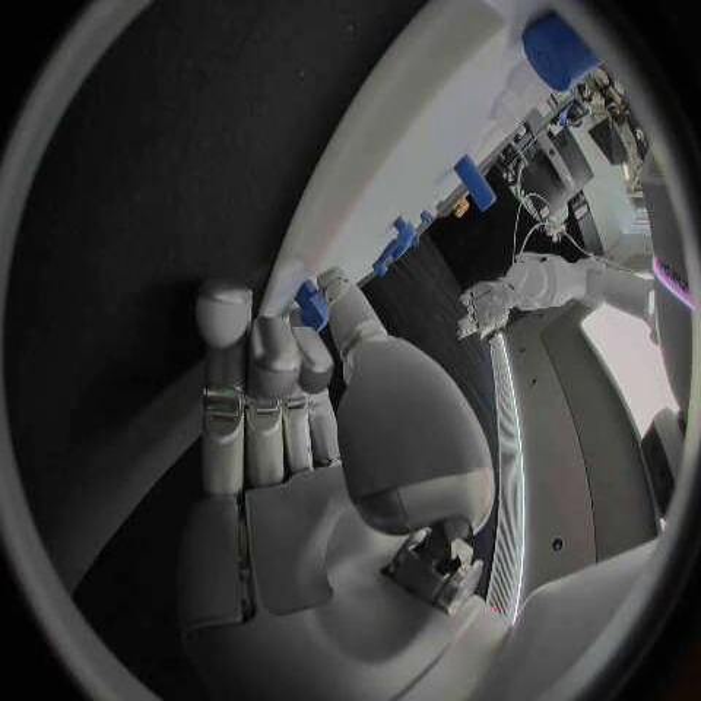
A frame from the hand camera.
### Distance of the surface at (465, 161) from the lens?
Roughly 10.6 centimeters

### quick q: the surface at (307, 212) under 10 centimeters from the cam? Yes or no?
Yes

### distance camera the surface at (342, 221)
Roughly 6.5 centimeters

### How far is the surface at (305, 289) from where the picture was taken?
Roughly 12.3 centimeters

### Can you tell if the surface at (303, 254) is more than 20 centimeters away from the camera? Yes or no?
No

